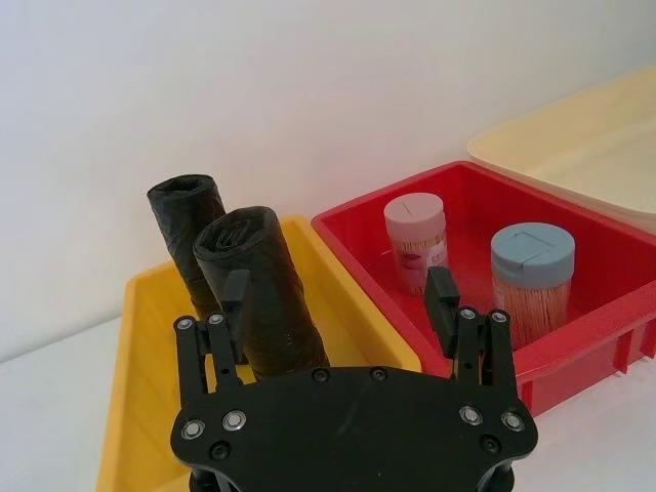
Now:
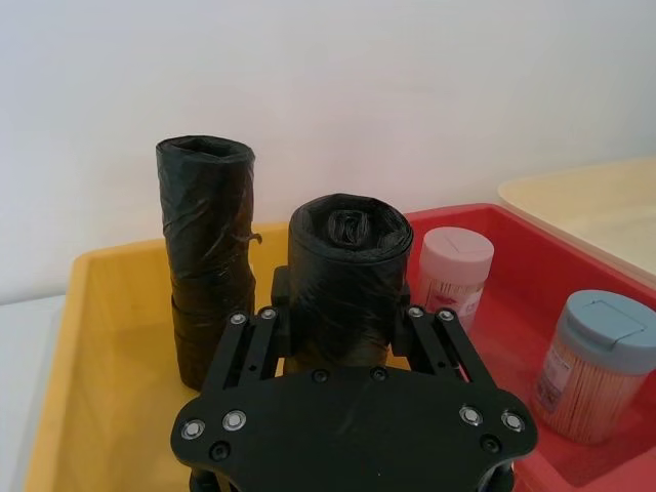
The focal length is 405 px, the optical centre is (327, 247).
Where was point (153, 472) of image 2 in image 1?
hidden
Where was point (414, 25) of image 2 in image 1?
[350, 22]
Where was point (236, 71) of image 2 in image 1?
[207, 110]
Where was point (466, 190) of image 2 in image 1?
[450, 149]
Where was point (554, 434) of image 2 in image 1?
[511, 350]
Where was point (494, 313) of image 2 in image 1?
[477, 258]
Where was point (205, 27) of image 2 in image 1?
[174, 84]
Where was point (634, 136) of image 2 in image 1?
[626, 48]
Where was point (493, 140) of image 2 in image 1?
[463, 97]
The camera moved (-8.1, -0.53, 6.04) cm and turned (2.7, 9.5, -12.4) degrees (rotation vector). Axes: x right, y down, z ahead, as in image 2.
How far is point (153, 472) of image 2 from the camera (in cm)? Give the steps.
Match in image 1: hidden, so can't triangulate
Depth by eye ≈ 23.2 cm
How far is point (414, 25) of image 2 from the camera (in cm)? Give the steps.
Match in image 1: (350, 22)
Lens distortion: small
With the camera's turn undone = (350, 22) rotated by (-2.7, -9.5, 12.4) degrees = (328, 50)
Shift in x = 328 − 414 = -86 px
Pixels from centre = 328 − 327 = 1 px
Depth = (focal length × move right − pixels from centre × move ahead) ÷ shift = (405 × (-8.1) − 1 × 6.04) ÷ (-86) = (-3280.5 − 6.04) ÷ (-86) = -3286.54 ÷ (-86) = 38.2 cm
